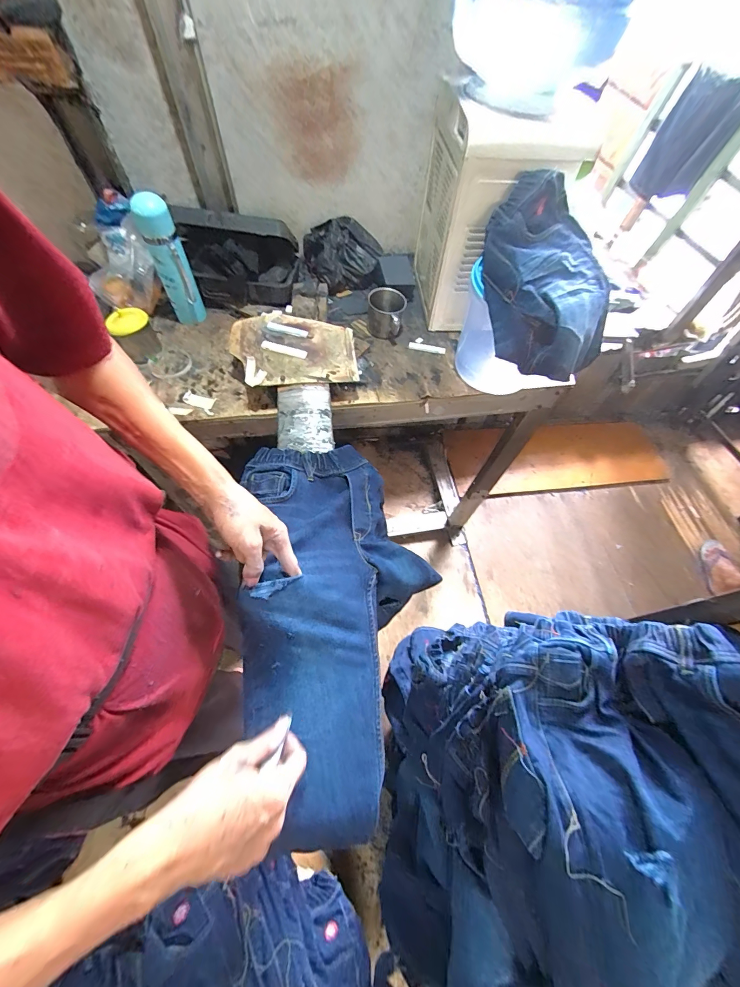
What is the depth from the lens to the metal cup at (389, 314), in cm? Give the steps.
Edges: (387, 287), (387, 340)
Actual span parallel to the image plane: about 12.0 cm
Apparent span = 340 - 287 = 53 px
Focal length: about 360 px
Distance from the camera = focal length * actual span / apparent span = 360 * 12.0 / 53 = 81.5 cm
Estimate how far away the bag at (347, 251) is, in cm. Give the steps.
Edges: (302, 252), (383, 252)
Actual span parallel to the image plane: about 19.4 cm
Apparent span = 383 - 302 = 81 px
Distance from the camera = focal length * actual span / apparent span = 360 * 19.4 / 81 = 86.2 cm
